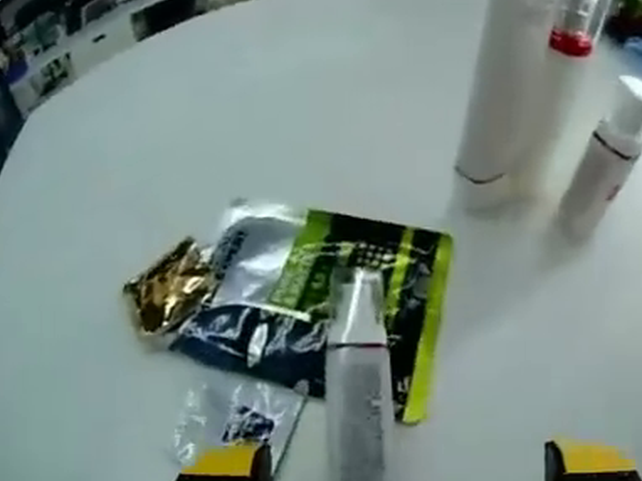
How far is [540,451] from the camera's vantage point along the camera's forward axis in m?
0.127

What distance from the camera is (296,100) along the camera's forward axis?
35.2cm

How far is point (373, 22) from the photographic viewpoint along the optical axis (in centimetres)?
52.3

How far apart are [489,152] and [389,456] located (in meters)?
0.168

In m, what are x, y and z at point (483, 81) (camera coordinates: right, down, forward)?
(0.076, -0.083, 0.154)

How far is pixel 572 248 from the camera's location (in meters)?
0.200

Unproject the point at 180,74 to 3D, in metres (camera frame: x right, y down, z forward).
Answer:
(-0.224, -0.255, 0.473)

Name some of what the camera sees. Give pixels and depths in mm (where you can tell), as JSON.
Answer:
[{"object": "dark blue packet", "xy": [246, 322], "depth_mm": 194}, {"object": "tall white tube", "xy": [506, 66], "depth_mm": 143}, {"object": "small clear packet", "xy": [229, 419]}, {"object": "green-and-black sachet", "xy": [389, 285], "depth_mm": 198}, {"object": "round white table", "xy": [128, 133], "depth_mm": 380}, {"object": "crumpled gold packet", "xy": [167, 285], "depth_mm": 220}]

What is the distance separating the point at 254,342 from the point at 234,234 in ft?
0.268

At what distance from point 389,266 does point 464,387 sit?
82mm

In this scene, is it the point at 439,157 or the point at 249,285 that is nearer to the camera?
the point at 249,285

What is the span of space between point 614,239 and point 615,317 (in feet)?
0.233

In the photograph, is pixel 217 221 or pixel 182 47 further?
pixel 182 47

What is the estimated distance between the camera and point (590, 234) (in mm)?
205

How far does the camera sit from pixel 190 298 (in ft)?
0.690

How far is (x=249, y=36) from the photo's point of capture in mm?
543

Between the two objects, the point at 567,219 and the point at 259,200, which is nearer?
the point at 567,219

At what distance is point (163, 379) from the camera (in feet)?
0.599
